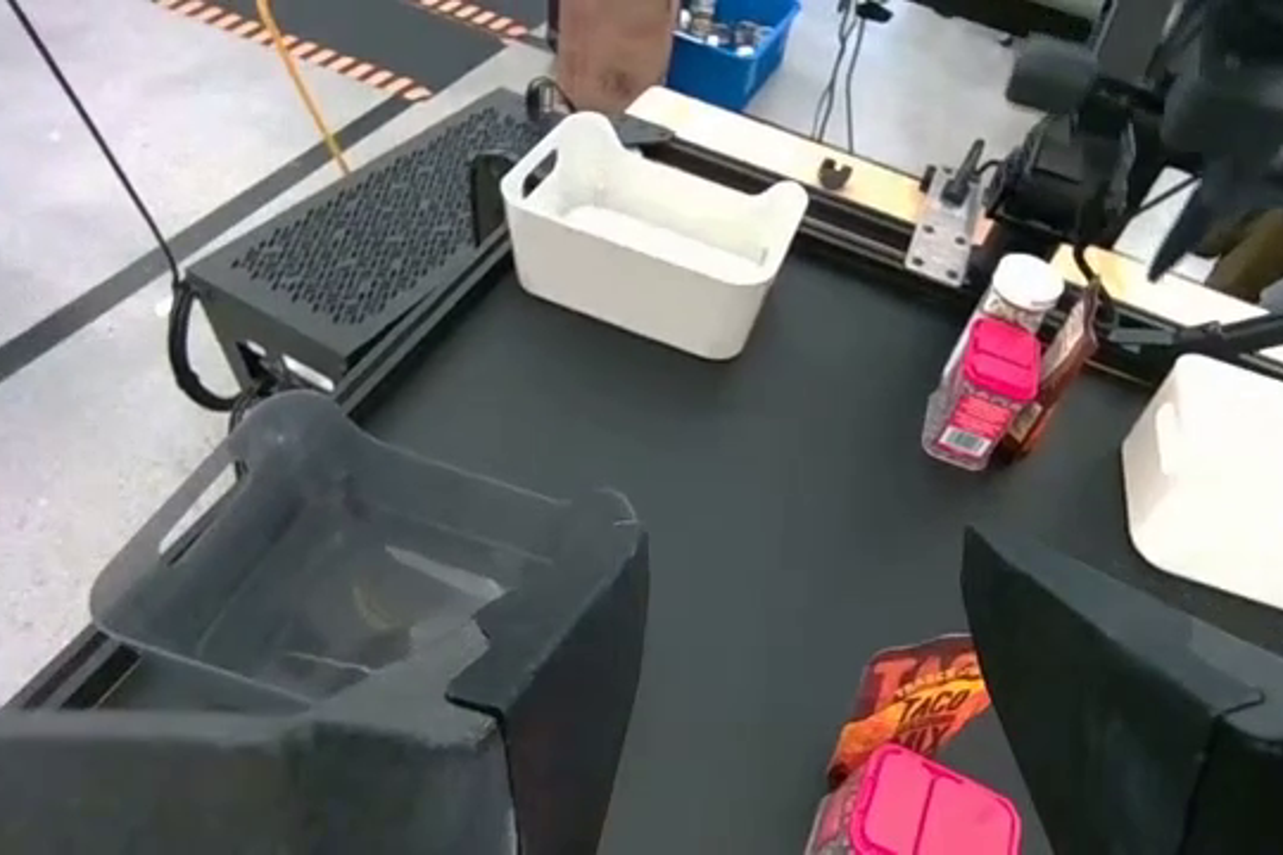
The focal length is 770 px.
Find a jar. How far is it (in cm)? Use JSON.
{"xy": [1020, 298], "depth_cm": 51.4}
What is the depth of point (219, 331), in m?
0.962
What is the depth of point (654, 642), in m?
0.422
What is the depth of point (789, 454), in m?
0.524
